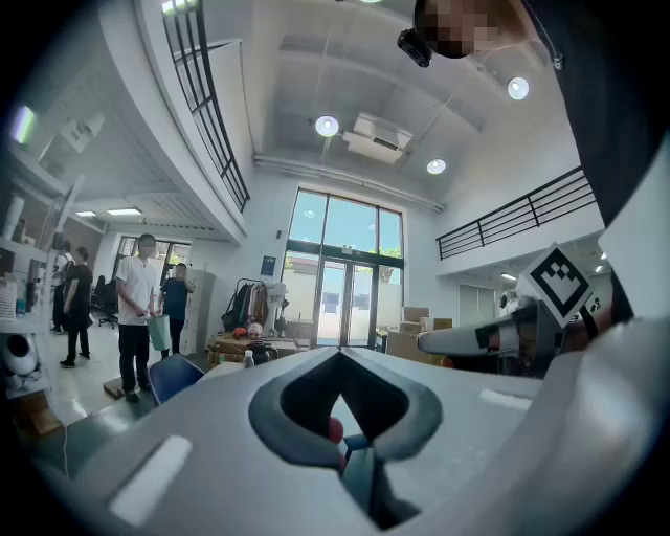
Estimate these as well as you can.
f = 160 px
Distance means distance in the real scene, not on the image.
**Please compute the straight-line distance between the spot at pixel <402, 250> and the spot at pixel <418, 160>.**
9.1 ft.

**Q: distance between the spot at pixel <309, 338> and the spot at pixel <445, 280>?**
13.7 ft.

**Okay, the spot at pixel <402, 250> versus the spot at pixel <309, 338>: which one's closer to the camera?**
The spot at pixel <309, 338>.

